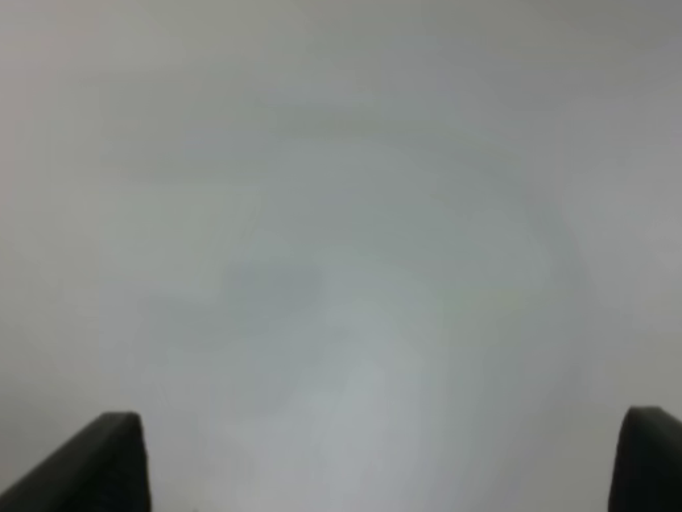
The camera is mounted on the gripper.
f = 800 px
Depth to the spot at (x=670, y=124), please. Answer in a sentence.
That's 17.3 centimeters.
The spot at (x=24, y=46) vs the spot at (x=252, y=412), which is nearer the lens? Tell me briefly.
The spot at (x=24, y=46), it seems.
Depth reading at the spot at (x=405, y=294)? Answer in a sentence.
I'd estimate 18.4 centimeters.
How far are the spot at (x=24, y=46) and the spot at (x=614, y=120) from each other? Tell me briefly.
Looks like 11.9 centimeters.
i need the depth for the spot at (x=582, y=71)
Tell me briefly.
Estimated at 16.5 centimeters.
